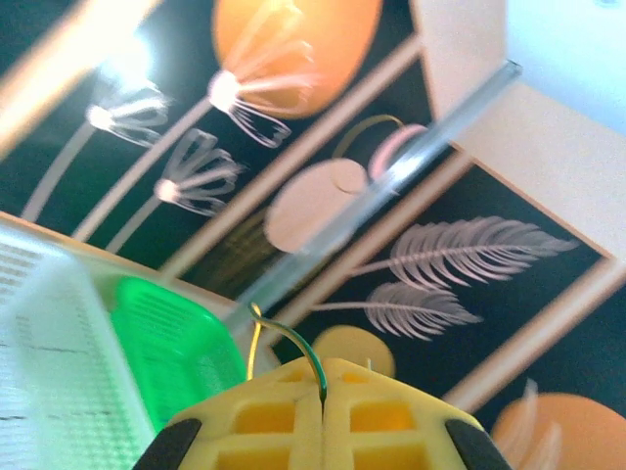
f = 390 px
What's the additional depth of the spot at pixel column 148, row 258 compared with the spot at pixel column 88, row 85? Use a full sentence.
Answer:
The spot at pixel column 148, row 258 is more remote from the camera than the spot at pixel column 88, row 85 by 22.7 cm.
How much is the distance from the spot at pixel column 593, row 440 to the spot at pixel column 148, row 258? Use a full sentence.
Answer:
The straight-line distance between the spot at pixel column 593, row 440 and the spot at pixel column 148, row 258 is 77.4 cm.
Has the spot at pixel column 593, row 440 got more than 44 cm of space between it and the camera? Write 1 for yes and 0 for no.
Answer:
1
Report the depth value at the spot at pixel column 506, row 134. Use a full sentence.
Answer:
The camera sees the spot at pixel column 506, row 134 at a depth of 82.1 cm.
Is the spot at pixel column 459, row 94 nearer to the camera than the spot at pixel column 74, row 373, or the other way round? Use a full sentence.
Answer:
Between the spot at pixel column 74, row 373 and the spot at pixel column 459, row 94, the one that comes first in depth is the spot at pixel column 74, row 373.
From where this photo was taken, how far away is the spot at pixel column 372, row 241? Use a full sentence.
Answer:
From the look of it, the spot at pixel column 372, row 241 is 86.7 cm from the camera.
